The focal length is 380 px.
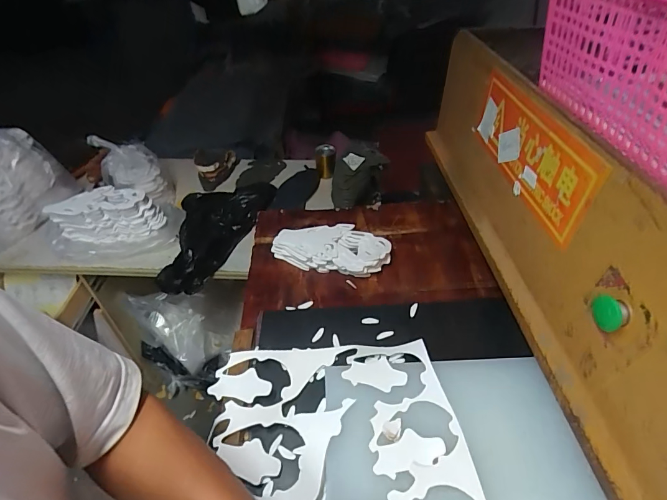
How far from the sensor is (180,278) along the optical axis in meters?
0.898

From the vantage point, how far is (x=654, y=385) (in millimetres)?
379

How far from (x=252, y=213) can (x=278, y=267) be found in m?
0.328

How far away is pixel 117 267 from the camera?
1.030 meters

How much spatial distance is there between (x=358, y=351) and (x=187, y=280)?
1.614ft

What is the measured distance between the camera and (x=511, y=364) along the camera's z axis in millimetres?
577

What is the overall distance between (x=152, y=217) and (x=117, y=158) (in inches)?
10.90

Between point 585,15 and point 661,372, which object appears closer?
point 661,372

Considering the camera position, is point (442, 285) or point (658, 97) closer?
point (658, 97)

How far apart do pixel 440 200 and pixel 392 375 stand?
49.5cm

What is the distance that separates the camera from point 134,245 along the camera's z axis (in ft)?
3.375

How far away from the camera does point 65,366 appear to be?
0.289 metres

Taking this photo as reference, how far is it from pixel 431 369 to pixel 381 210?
0.428m

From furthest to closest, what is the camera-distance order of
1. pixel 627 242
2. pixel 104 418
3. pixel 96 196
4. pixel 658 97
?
pixel 96 196 > pixel 627 242 > pixel 658 97 > pixel 104 418

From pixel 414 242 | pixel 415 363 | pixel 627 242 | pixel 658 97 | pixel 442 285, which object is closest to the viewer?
pixel 658 97

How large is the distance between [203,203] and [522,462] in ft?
3.168

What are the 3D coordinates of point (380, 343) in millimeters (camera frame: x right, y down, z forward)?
(80, 160, 646)

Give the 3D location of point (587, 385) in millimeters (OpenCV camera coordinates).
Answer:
(313, 168, 465)

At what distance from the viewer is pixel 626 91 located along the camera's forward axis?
0.406 m

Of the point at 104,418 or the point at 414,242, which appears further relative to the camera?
the point at 414,242

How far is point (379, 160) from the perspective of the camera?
1066mm

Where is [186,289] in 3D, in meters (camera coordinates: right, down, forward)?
(-0.359, 0.097, 0.923)

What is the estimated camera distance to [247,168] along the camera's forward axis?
1.378 metres
